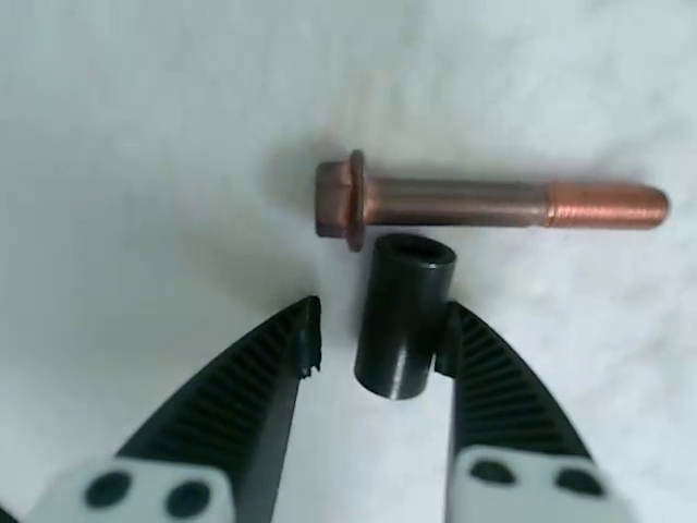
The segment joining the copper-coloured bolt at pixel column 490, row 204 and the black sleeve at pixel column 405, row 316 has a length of 0.031 m.
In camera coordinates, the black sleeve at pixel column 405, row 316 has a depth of 0.112 m.
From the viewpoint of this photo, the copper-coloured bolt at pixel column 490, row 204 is 0.108 m away.
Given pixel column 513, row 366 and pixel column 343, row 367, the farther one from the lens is pixel column 343, row 367.
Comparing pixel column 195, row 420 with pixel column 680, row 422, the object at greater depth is pixel column 680, row 422.
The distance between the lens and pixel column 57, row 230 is 0.122 m.
